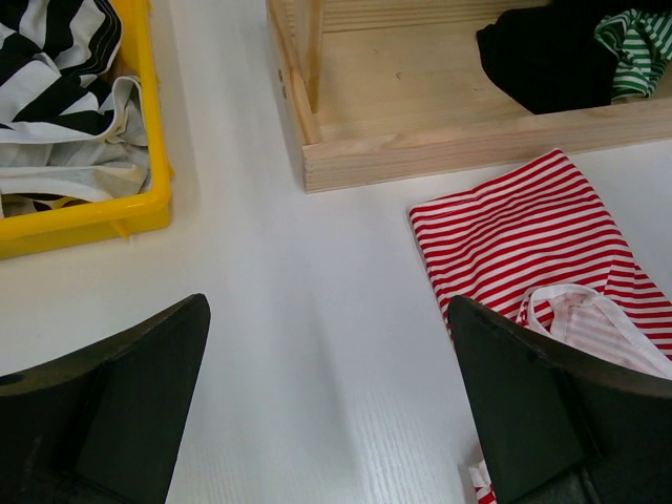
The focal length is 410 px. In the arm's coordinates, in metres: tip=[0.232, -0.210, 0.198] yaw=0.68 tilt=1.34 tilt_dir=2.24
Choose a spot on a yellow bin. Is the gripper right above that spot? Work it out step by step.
Yellow bin: at (32, 233)
Spot straight below the gripper: (315, 390)
Gap right in the picture ≈ -0.217 m
Gap up in the picture ≈ 0.099 m
Picture right, in the arm's axes = (cos(yaw), sin(yaw)) = (cos(0.68), sin(0.68)) = (0.778, 0.629)
Picture up, in the arm's axes = (-sin(yaw), cos(yaw)) = (-0.629, 0.778)
Move = gap right × picture right + gap up × picture up = -0.217 × (0.778, 0.629) + 0.099 × (-0.629, 0.778) = (-0.231, -0.059) m
New position = tip + move = (0.232, -0.210) + (-0.231, -0.059) = (0.001, -0.269) m
Distance to move = √((-0.231)² + (-0.059)²) = 0.238 m
Lined up (within 0.02 m)? 0.238 ≥ 0.02, so no
